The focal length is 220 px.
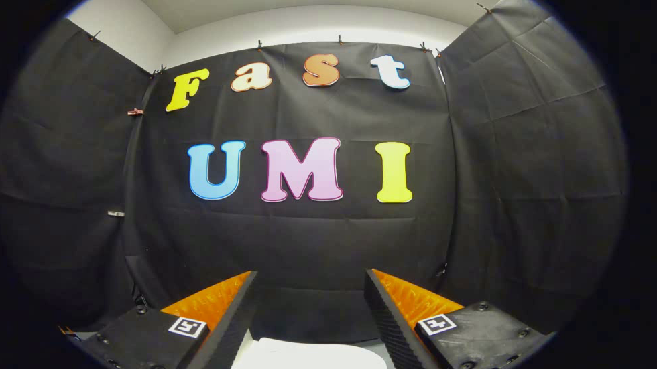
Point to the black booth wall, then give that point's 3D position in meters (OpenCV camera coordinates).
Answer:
(294, 249), at (-0.135, 0.304, 0.851)

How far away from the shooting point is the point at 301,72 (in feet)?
3.33

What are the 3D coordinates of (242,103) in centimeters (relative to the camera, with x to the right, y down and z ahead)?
(-43.7, -48.2, 99.7)

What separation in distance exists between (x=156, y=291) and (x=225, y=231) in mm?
706

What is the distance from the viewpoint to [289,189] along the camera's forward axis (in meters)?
0.90

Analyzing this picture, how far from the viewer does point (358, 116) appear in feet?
3.16

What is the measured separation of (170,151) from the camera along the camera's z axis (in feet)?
3.14

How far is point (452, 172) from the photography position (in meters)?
0.91

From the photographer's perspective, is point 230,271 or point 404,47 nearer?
point 230,271

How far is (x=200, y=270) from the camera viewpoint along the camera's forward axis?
0.84m

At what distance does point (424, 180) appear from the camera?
2.968 feet

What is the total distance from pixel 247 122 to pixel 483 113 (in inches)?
44.05

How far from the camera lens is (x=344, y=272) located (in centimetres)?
83.4

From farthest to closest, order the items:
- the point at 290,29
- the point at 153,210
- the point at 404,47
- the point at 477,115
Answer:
the point at 290,29
the point at 404,47
the point at 153,210
the point at 477,115

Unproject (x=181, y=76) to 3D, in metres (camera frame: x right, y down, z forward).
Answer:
(-0.983, -0.851, 1.066)

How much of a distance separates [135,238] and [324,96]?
1.38m

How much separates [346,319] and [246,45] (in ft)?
6.29
